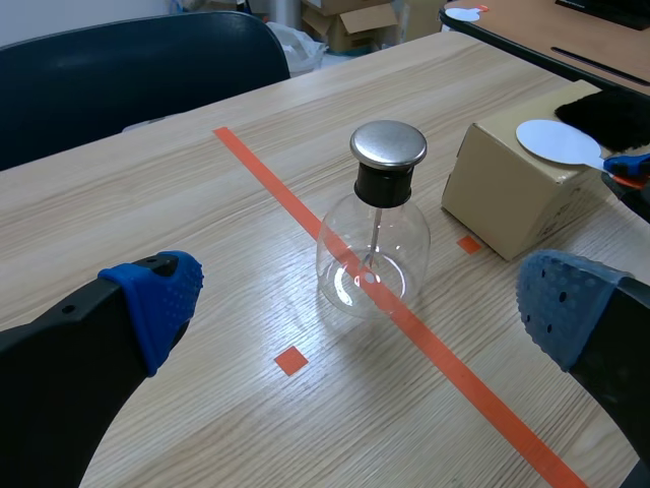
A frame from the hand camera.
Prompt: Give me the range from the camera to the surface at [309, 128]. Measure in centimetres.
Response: approximately 52.7 centimetres

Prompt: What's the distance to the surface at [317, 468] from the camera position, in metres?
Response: approximately 0.272 metres

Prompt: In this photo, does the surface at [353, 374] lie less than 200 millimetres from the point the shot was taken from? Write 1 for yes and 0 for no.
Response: 0

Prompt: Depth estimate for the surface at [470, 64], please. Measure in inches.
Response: approximately 26.4 inches

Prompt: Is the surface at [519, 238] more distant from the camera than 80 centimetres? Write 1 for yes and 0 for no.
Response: 0

